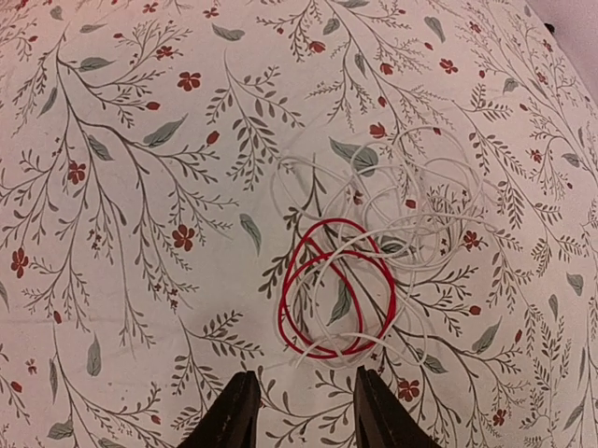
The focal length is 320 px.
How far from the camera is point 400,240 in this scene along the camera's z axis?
0.186 m

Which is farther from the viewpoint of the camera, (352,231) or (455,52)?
(455,52)

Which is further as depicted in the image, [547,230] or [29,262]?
[547,230]

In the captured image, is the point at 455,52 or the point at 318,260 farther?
the point at 455,52

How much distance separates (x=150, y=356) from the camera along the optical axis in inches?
6.14

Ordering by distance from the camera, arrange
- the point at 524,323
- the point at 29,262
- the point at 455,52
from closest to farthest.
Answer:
1. the point at 29,262
2. the point at 524,323
3. the point at 455,52

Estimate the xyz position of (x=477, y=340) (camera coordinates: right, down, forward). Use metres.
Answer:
(0.119, 0.080, 0.181)

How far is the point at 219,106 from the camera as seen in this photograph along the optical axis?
0.617ft

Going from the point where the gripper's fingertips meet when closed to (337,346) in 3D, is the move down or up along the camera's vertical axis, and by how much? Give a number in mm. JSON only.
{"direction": "down", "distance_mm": 19}

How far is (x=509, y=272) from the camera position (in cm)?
19.3

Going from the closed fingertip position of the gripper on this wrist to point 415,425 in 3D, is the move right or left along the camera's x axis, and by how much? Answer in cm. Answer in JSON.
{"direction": "right", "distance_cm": 2.5}

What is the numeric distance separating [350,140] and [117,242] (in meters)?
0.155

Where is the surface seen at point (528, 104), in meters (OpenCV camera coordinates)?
(0.210, -0.109, 0.228)

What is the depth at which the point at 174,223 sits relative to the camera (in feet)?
0.563

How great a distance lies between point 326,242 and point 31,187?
0.202 meters

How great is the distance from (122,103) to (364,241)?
0.181 metres

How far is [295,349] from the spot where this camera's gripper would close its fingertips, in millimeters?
75

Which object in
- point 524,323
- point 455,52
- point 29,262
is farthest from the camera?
point 455,52

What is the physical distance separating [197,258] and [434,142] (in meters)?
0.171

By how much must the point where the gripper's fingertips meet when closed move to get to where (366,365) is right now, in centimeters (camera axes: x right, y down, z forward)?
(3.7, 3.1, 7.7)

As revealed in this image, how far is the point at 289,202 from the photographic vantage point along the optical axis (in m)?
0.182

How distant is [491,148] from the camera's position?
21.0 cm

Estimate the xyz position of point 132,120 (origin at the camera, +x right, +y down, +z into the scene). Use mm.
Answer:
(-109, -65, 179)

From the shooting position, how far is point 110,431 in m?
0.142

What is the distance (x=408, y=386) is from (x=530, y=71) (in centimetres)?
31.1

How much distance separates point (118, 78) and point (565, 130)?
396mm

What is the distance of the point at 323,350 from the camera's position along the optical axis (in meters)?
0.169
